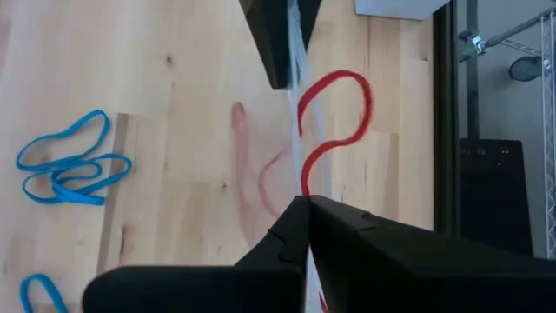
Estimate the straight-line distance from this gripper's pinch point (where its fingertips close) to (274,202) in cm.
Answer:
18.2

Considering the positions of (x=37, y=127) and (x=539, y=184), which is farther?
(x=539, y=184)

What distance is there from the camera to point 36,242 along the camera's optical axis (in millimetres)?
229

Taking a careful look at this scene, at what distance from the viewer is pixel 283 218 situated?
0.269 feet

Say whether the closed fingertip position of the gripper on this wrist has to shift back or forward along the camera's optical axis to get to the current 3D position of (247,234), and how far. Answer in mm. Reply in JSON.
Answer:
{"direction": "forward", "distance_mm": 168}

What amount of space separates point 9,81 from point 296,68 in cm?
26.3

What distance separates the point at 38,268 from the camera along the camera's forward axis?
0.227m

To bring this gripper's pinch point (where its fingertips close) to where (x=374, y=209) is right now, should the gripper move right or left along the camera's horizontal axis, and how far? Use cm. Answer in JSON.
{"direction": "right", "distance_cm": 9.9}

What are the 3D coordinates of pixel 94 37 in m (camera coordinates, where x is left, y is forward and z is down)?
(0.170, 0.256, -0.111)

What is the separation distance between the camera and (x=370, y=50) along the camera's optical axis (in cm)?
34.1

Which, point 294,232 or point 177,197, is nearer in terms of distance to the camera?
point 294,232

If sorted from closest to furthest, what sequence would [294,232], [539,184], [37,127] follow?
[294,232], [37,127], [539,184]

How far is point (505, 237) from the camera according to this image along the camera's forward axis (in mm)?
567

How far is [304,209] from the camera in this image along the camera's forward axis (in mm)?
90

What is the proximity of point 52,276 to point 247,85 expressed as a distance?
9.44 inches

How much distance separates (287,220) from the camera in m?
0.081

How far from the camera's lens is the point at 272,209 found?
28.7 centimetres

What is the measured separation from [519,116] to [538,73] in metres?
0.210

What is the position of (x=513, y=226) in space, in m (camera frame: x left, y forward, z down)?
(-0.486, 0.576, 0.141)

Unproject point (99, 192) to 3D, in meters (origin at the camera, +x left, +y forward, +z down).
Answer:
(0.157, 0.244, 0.030)

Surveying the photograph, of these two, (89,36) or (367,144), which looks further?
(367,144)

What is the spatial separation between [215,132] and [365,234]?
0.237 meters

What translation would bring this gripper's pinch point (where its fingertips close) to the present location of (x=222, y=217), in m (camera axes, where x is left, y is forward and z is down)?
(0.065, 0.163, 0.039)

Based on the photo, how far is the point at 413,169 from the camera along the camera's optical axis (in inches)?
13.47

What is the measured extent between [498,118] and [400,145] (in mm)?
1414

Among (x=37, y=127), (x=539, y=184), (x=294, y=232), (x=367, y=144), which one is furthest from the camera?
(x=539, y=184)

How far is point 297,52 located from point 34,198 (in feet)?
0.817
